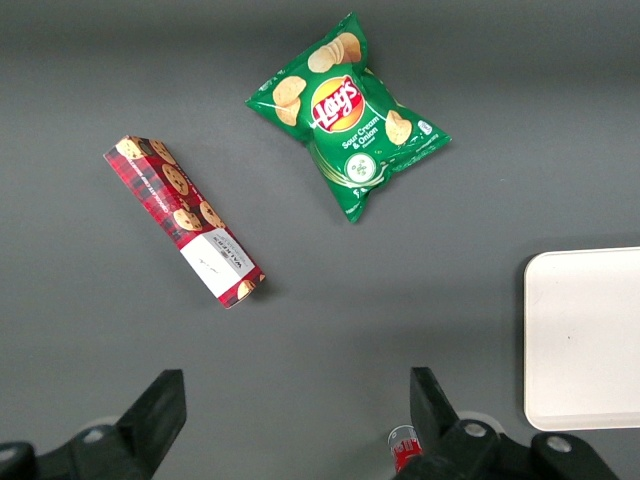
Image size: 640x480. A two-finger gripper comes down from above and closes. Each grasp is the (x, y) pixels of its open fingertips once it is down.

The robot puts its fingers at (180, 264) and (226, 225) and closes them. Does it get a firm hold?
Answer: Yes

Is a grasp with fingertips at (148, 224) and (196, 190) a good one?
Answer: Yes

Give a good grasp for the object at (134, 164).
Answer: [[153, 234], [199, 189]]

